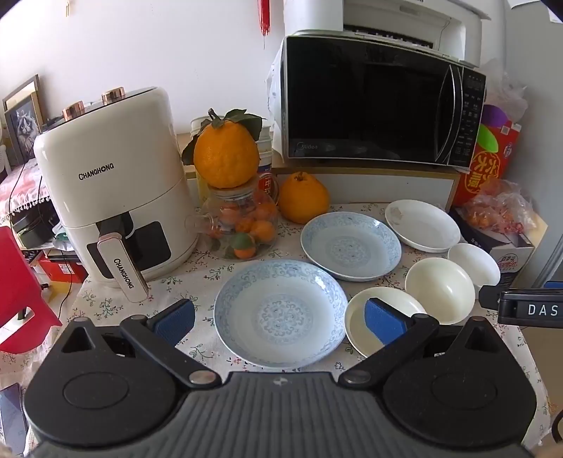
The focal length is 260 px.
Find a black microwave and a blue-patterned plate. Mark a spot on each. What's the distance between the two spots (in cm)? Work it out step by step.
Black microwave: at (356, 97), depth ~ 41.3 cm
Blue-patterned plate: at (350, 245), depth ~ 45.3 cm
Difference across the image ~ 26.9 cm
Depth difference = 45.3 - 41.3 = 4.0 cm
Distance = sqrt(difference across the image**2 + depth difference**2) = sqrt(26.9**2 + 4.0**2) = 27.2 cm
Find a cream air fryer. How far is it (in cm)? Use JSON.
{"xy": [110, 162], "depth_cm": 26.7}
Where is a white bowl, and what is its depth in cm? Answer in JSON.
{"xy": [436, 282], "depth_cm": 35.5}
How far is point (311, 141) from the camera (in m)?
0.462
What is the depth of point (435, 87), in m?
0.391
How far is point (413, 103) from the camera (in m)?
0.419
